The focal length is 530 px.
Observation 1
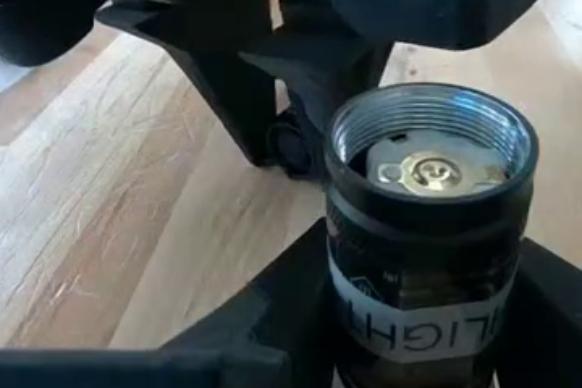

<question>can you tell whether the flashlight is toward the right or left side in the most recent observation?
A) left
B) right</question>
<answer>B)</answer>
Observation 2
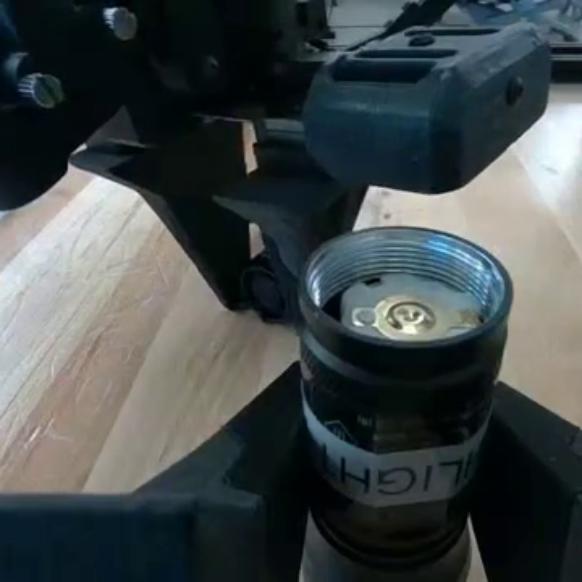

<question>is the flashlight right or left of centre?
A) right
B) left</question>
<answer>A)</answer>
